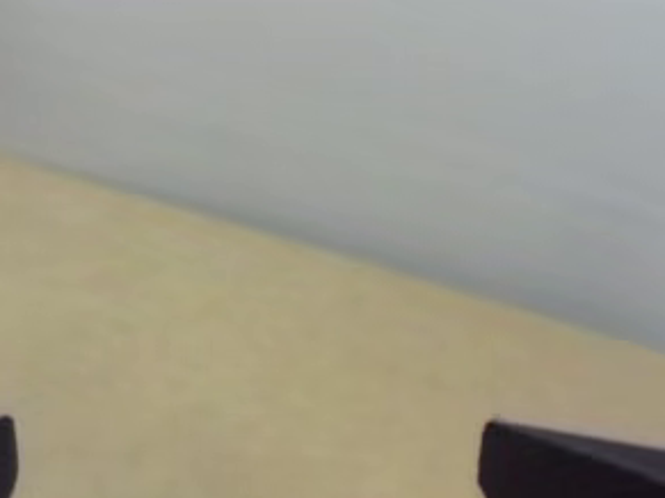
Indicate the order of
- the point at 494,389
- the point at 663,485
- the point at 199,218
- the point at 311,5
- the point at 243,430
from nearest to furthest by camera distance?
the point at 663,485, the point at 243,430, the point at 494,389, the point at 199,218, the point at 311,5

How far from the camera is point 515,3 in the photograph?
54.2 centimetres

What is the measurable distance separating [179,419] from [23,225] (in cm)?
16.6

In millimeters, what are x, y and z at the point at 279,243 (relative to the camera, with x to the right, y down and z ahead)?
(-32, -3, 482)

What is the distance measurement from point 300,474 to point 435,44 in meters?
0.344

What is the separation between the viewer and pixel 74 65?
21.72 inches

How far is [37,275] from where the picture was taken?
379 mm

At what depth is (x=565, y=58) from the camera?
0.557 meters

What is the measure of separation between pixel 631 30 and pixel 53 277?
44.2cm

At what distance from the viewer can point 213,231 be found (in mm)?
471

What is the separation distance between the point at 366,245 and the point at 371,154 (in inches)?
2.82

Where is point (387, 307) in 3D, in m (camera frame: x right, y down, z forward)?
(0.031, 0.032, 0.440)

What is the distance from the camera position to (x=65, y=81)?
555 millimetres

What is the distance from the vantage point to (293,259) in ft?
1.525

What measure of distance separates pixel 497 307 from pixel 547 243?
5.90 inches

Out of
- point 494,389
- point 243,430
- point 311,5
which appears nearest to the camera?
point 243,430

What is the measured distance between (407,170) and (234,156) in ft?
0.426

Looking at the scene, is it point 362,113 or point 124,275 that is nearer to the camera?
point 124,275

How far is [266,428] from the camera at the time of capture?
33.5 cm

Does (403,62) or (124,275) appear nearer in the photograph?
(124,275)

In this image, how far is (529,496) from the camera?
0.097m

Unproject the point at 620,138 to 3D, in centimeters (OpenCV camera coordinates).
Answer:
(22.4, -8.4, 57.9)

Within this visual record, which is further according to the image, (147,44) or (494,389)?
(147,44)
